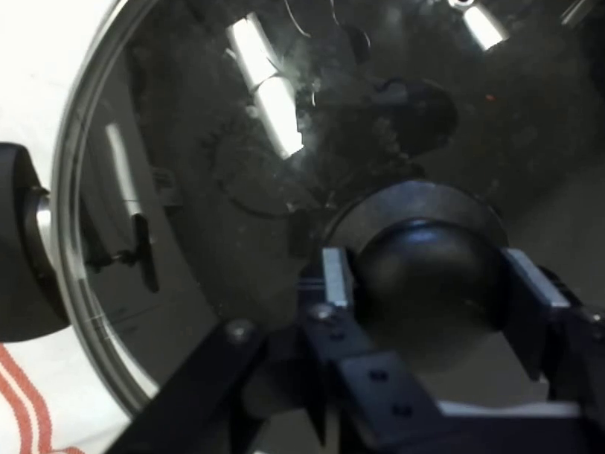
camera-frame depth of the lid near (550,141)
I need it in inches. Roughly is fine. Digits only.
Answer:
7
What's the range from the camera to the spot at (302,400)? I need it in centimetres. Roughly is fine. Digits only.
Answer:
12
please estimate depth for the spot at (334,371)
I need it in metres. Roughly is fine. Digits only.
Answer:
0.10
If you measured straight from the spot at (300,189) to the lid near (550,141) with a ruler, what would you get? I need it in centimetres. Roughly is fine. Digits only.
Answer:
9
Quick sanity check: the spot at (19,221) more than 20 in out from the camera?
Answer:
No.
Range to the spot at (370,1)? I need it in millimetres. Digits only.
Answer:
180
